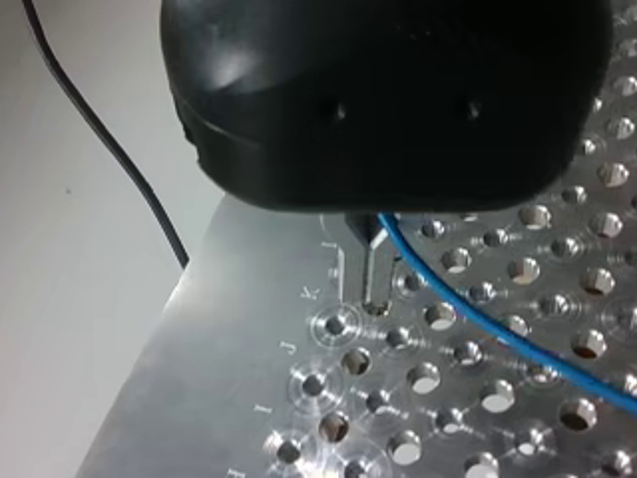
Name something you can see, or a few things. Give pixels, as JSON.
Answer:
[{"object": "blue cable", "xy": [530, 353]}]

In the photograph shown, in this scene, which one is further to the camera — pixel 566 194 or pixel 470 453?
pixel 566 194

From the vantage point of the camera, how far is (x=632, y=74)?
0.700ft

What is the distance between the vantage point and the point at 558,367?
160 mm

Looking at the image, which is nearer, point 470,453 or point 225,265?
point 470,453

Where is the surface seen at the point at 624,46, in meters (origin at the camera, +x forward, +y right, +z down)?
(0.222, 0.111, -0.070)

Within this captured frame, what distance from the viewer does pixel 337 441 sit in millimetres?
166

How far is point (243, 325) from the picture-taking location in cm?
19.6

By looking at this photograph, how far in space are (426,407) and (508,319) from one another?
3.5 cm

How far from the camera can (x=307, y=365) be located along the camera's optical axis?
18.2 cm

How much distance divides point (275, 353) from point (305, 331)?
0.038 feet

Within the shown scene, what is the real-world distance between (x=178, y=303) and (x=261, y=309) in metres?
0.031

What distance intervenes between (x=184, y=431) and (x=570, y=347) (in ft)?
0.372

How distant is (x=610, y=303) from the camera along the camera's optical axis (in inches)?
6.65

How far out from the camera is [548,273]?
0.179 metres

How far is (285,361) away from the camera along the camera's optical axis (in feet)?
0.606

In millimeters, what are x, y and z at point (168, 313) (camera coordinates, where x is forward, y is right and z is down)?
(206, -51, 25)

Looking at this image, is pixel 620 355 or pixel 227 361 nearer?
pixel 620 355
